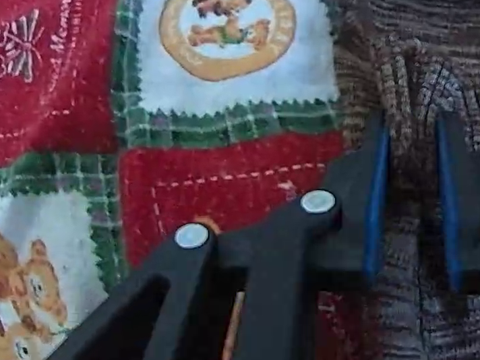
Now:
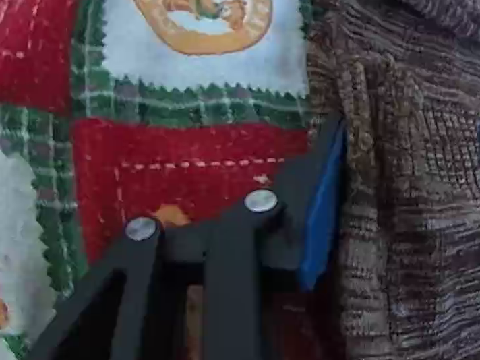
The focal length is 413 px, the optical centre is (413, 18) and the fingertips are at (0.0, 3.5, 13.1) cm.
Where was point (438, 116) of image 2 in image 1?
out of view
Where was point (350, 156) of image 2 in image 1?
[394, 152]
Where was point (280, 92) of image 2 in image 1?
[309, 99]
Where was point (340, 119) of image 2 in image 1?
[382, 116]
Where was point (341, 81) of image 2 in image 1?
[381, 75]
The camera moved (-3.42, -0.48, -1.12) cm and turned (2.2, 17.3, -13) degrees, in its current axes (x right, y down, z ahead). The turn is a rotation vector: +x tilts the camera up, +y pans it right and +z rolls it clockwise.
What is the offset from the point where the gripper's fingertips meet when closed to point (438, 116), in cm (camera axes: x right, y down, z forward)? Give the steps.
Match in image 1: out of view, so can't triangulate
Estimated depth ≈ 16.2 cm
Right of the camera = (x - centre x) · depth / focal length = (438 - 413) · 16.2 / 413 = 1.0 cm
Down from the camera = (y - centre y) · depth / focal length = (116 - 18) · 16.2 / 413 = 3.8 cm
From the fingertips = (right, down, depth) - fingertips = (1.0, 3.8, 16.2) - (0.0, 3.5, 13.1) = (1.0, 0.3, 3.1) cm
Between the fingers? no
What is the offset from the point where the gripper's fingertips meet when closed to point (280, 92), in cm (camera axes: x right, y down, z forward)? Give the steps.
Match in image 1: (309, 99)
Lens distortion: small
With the camera's turn undone = (309, 99) rotated by (-2.2, -17.3, 13) degrees = (139, 83)
Shift in x = 139 - 280 = -141 px
Pixels from centre = 139 - 413 = -274 px
Depth = (focal length · move right - pixels from centre · move ahead) / shift = (413 · (-3.42) - (-274) · (-1.12)) / (-141) = (-1412.46 - 306.88) / (-141) = -1719.34 / (-141) = 12.2 cm
Right of the camera ≈ -4.1 cm
Down from the camera ≈ 2.3 cm
From the fingertips = (right, down, depth) - fingertips = (-4.1, 2.3, 12.2) - (0.0, 3.5, 13.1) = (-4.1, -1.2, -0.9) cm
Between the fingers? maybe
